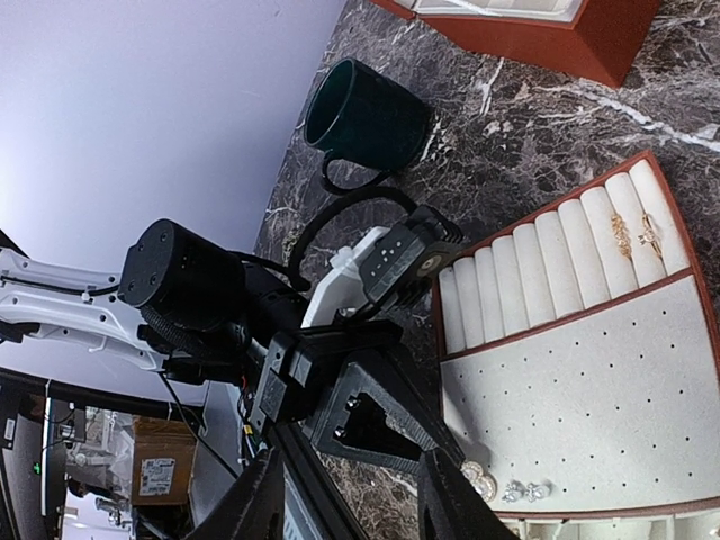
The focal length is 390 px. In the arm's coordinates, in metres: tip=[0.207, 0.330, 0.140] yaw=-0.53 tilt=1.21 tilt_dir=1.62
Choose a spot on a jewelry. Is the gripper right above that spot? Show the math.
Jewelry: pixel (648, 236)
Where the gripper would land: (550, 441)
Gap right in the image ≈ 0.068 m
Gap up in the image ≈ 0.076 m
Image right, in the arm's axes = (cos(yaw), sin(yaw)) = (cos(-0.53), sin(-0.53)) = (0.863, -0.506)
Image up, in the arm's axes = (-sin(yaw), cos(yaw)) = (0.506, 0.863)
Move = gap right × image right + gap up × image up = 0.068 × (0.863, -0.506) + 0.076 × (0.506, 0.863) = (0.097, 0.031) m
Target = tip + move = (0.207, 0.330) + (0.097, 0.031) = (0.304, 0.361) m
Distance to move = √(0.097² + 0.031²) = 0.102 m
Lined up (within 0.02 m)? 0.102 ≥ 0.02, so no
